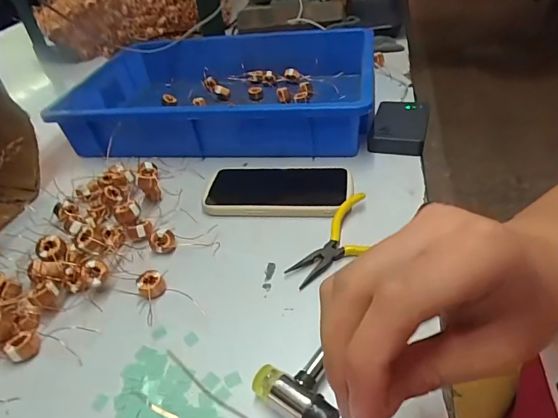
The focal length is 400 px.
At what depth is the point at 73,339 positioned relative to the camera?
1.080ft

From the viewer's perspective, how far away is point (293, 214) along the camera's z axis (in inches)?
17.10

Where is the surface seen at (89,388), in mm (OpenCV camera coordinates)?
(-144, 136, 306)

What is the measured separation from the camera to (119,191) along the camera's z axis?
1.502 feet

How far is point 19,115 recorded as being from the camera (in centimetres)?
43.6

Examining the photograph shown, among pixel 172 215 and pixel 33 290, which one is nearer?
pixel 33 290

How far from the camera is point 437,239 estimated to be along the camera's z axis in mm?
148

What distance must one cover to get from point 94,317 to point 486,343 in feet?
1.037

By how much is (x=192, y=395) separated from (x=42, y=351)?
5.47 inches

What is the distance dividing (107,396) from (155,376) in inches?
1.40

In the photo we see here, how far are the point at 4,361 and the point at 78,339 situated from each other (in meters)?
0.059

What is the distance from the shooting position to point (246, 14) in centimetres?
80.5

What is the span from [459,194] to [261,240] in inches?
57.07

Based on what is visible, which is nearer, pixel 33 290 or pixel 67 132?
pixel 33 290

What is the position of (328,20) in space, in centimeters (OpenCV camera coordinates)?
(9.6, -36.3, 77.8)

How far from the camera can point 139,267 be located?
0.396 meters

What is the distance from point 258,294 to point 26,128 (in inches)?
12.63

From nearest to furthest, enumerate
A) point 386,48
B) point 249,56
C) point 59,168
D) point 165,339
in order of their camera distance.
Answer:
point 165,339
point 59,168
point 249,56
point 386,48

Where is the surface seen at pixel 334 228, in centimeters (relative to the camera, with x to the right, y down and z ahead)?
(5.4, 2.0, 39.6)

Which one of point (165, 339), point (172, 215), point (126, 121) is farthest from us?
point (126, 121)

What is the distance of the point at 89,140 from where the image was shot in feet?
1.716

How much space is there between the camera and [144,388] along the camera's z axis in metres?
0.299

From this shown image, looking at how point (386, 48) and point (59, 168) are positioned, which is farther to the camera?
point (386, 48)
